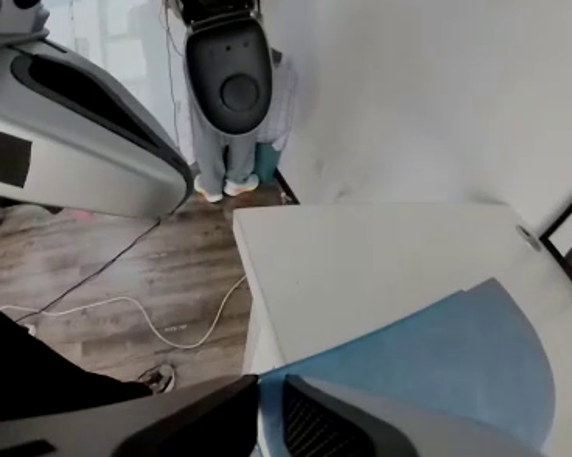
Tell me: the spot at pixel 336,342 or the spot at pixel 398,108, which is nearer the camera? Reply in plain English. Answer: It's the spot at pixel 336,342.
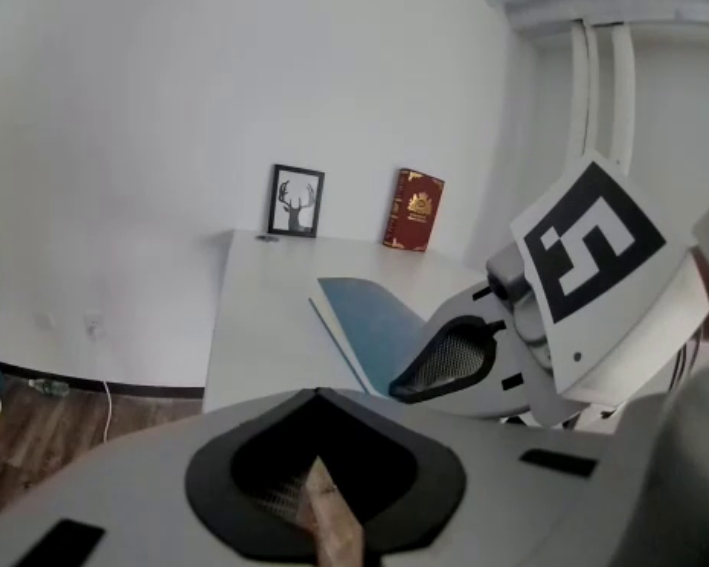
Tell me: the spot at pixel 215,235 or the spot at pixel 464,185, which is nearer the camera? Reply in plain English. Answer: It's the spot at pixel 215,235.
